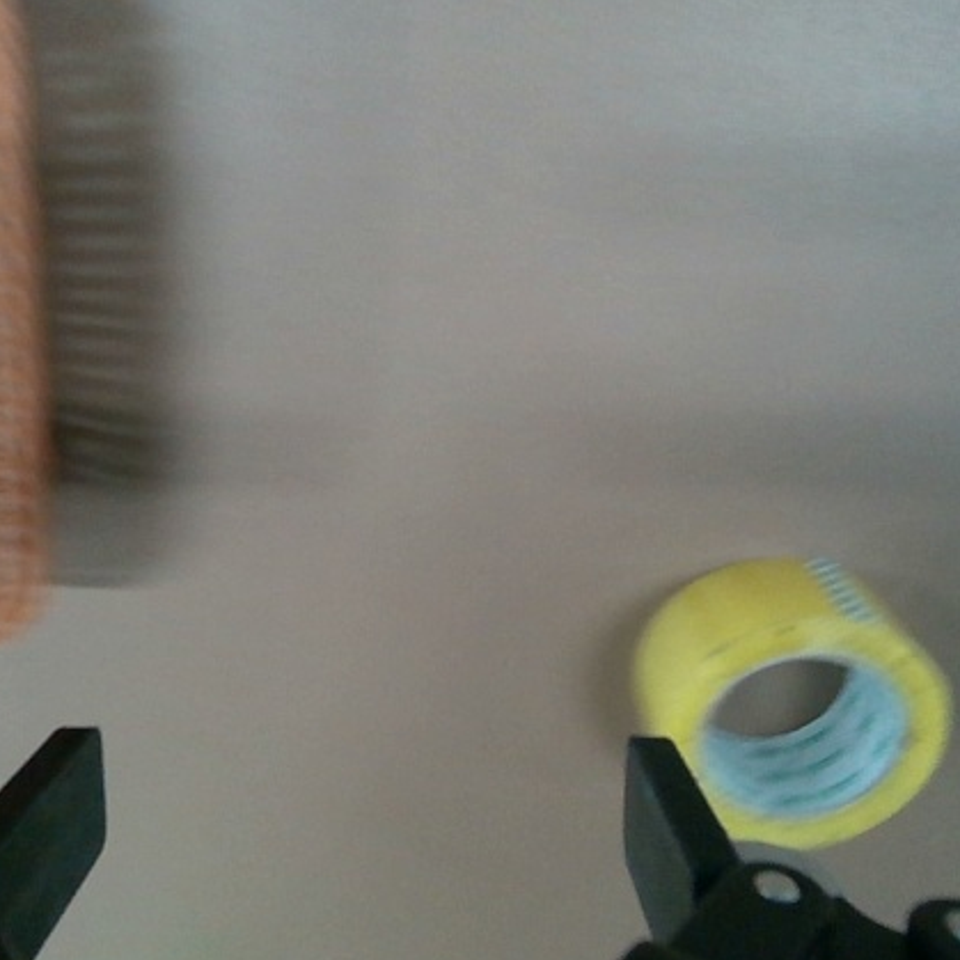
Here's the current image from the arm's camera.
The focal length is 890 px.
In order to align with the tape at 793,695, should the arm translate left or right?
=> Easy: right.
how far is the tape at 793,695 in front of gripper along the direction its pointing
=> Roughly 23.1 centimetres ahead of the tips.
